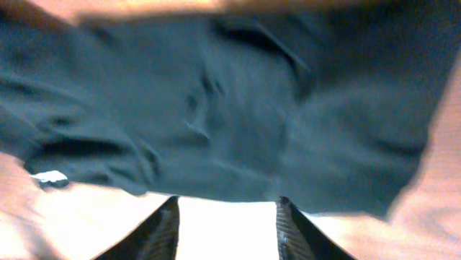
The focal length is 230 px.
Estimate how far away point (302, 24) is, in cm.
16.8
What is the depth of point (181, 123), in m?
0.221
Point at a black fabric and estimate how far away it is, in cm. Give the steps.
Pixel: (247, 107)
Endpoints: (230, 16), (230, 201)
Size in the image = 201 - 16 = 185 px
Real size ≈ 18.0 cm
Depth = focal length * real size / size in the image = 230 * 18.0 / 185 = 22.4 cm
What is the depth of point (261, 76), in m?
0.190
